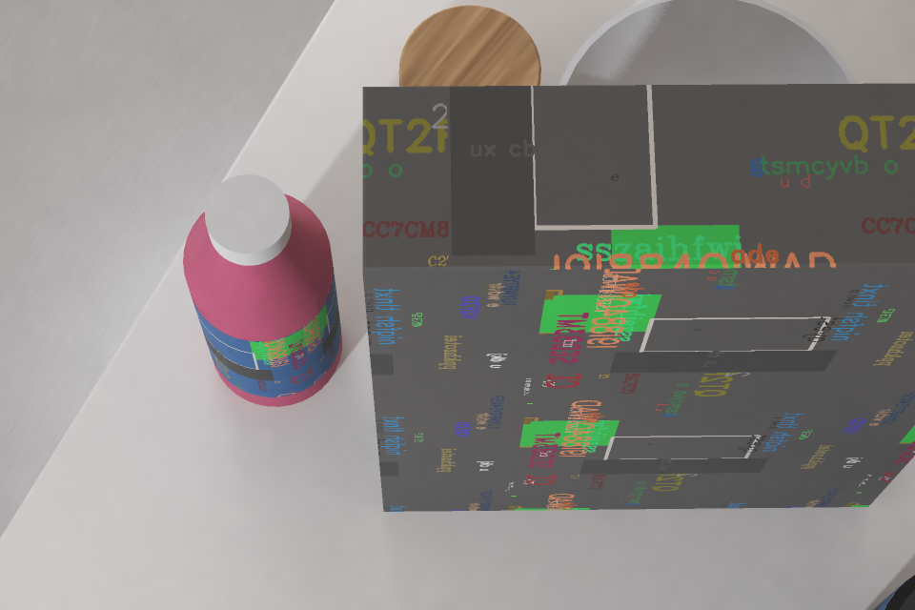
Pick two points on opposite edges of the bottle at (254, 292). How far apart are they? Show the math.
Real size ≈ 5.4 cm
Edges: (196, 312), (333, 267)
Apparent size = √((333 - 196)² + (312 - 267)²) = 144 px
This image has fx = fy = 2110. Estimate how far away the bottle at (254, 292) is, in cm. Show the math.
Depth = focal length × real size / apparent size = 2110 × 5.4 / 144 = 79.1 cm
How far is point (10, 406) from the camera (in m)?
1.775
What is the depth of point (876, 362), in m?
0.676
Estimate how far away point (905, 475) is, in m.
0.883
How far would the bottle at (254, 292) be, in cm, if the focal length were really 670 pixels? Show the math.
Depth = focal length × real size / apparent size = 670 × 5.4 / 144 = 25.1 cm
